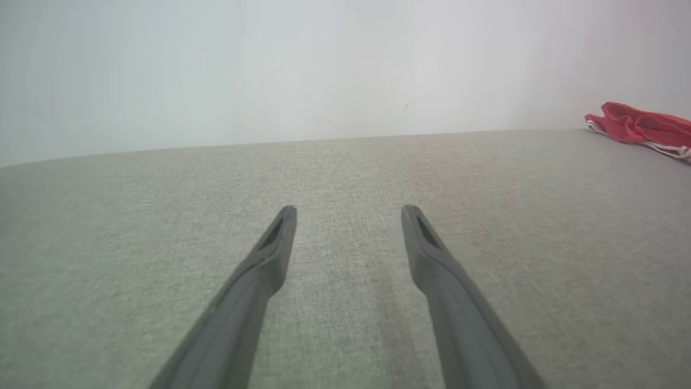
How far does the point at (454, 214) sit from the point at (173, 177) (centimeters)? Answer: 22.4 cm.
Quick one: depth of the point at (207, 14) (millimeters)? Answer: 344 mm.
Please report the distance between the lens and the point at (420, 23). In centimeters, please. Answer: 40.5 cm.
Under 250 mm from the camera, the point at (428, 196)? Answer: Yes.
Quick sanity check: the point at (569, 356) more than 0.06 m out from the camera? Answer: Yes.
